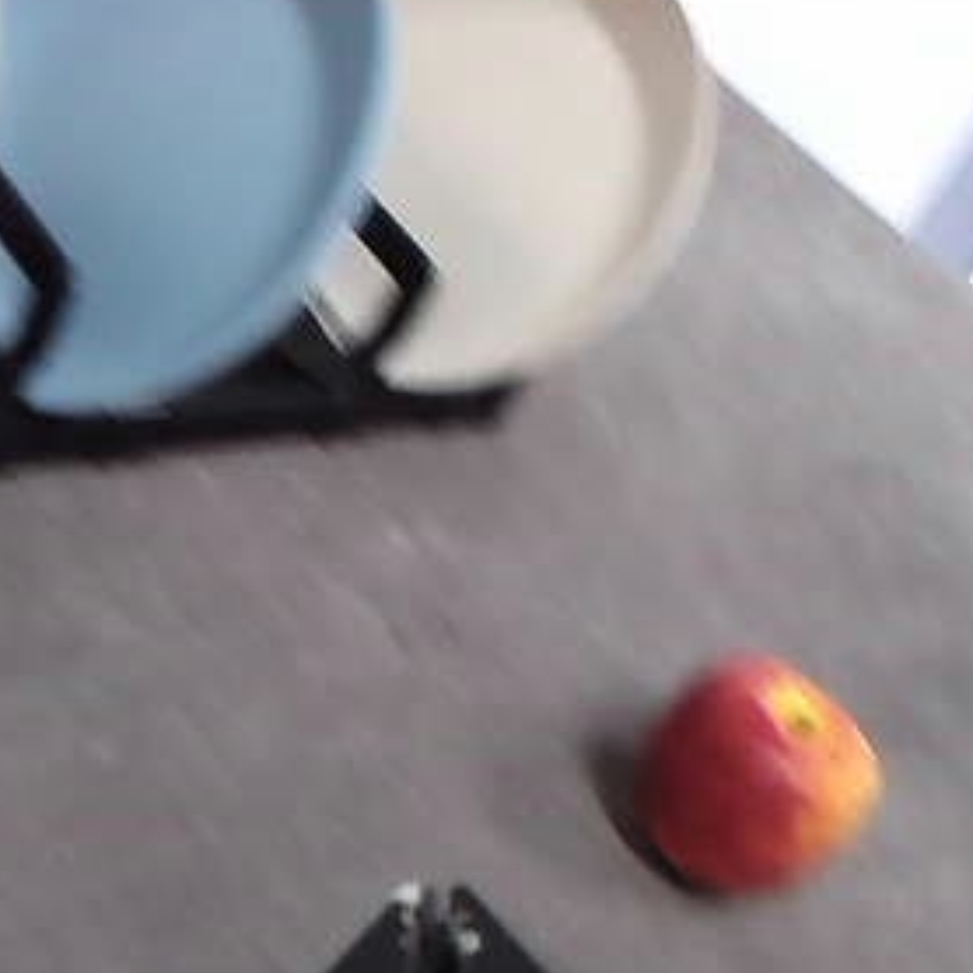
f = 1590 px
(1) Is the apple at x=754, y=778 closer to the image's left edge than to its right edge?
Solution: no
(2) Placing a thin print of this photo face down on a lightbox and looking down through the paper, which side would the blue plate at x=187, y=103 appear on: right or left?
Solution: right
